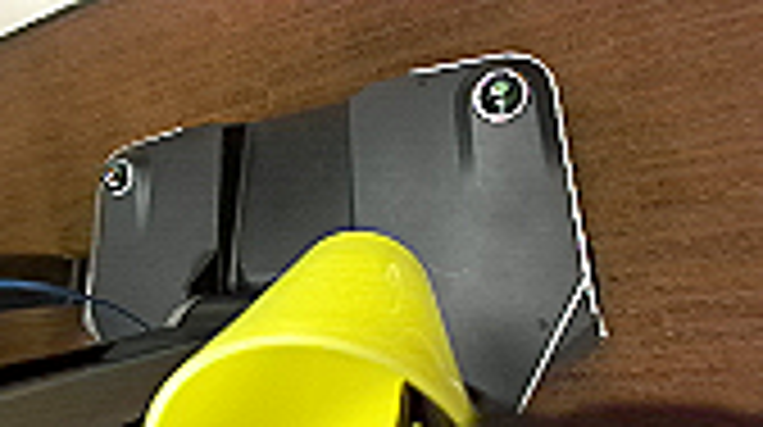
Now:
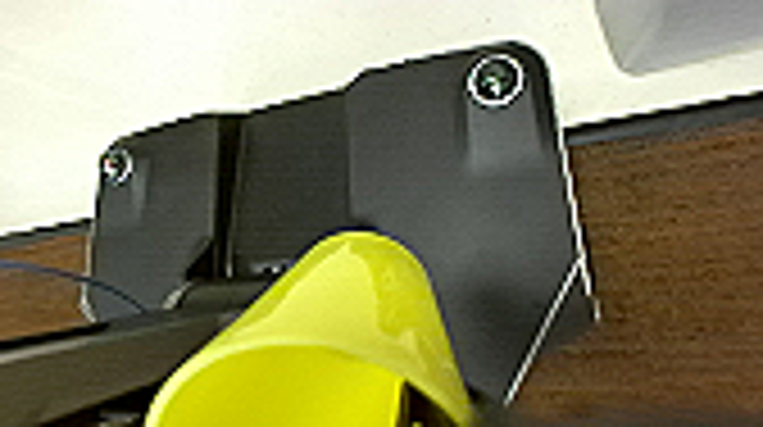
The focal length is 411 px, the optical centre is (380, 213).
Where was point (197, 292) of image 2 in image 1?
[201, 307]
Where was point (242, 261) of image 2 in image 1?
[247, 275]
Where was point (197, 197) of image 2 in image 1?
[201, 209]
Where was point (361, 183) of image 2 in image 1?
[364, 197]
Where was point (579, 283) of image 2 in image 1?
[583, 304]
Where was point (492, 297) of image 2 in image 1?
[497, 314]
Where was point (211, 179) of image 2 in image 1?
[215, 191]
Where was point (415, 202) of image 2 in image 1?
[419, 216]
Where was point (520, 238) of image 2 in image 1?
[525, 254]
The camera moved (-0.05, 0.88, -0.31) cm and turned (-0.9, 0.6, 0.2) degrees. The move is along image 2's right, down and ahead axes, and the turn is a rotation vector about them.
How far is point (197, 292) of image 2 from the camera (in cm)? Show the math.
Same point in image 1: (201, 307)
Lens distortion: small
Corrected for the turn = (201, 307) rotated by (0.9, -0.6, -0.2) degrees = (197, 301)
Shift in y = 301 - 292 = 9 px, too small to triangulate
Depth by eye ~ 42.0 cm
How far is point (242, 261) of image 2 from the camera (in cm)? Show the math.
Same point in image 1: (247, 275)
Lens distortion: small
Corrected for the turn = (247, 275) rotated by (0.9, -0.6, -0.2) degrees = (243, 269)
Shift in y = 269 - 261 = 8 px, too small to triangulate
Depth by eye ~ 53.9 cm
